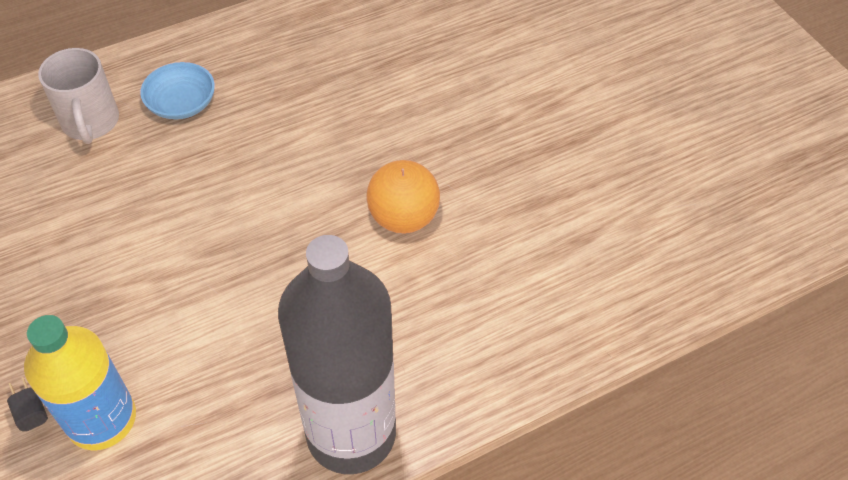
**Question:** Compare the depth of the bottle at 78,383 and the mug at 83,103. Which is farther? Reply in plain English.
**Answer:** My answer is the mug.

**Question:** the depth at the bowl at 177,90? Reply in plain English.
**Answer:** 46.7in.

**Question:** Tell me how far into the scene the spot at pixel 415,196 sits, measured from the camera. Reply in plain English.
**Answer:** 40.0in.

**Question:** The spot at pixel 657,430 — depth? Reply in plain English.
**Answer:** Depth: 67.7in.

**Question:** Report the depth value at the spot at pixel 678,173. Reply in plain English.
**Answer:** That's 44.2in.

**Question:** I'm trying to tell which is farther from the camera, the spot at pixel 243,48 or the spot at pixel 326,250. Reply in plain English.
**Answer:** The spot at pixel 243,48, by depth.

**Question:** How far does the spot at pixel 110,166 lie from the point of view of this shot? Reply in plain English.
**Answer:** About 44.2in.

